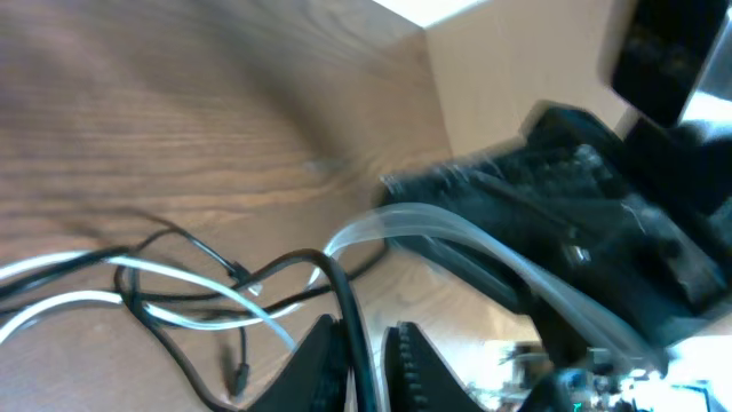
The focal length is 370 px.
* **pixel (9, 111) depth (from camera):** 24.7 cm
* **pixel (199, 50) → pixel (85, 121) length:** 14.2 cm
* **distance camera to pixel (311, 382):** 6.2 cm
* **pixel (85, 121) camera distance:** 28.2 cm
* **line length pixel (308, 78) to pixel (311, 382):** 50.5 cm
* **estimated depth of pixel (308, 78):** 51.6 cm
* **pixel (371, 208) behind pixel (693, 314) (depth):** 46.7 cm
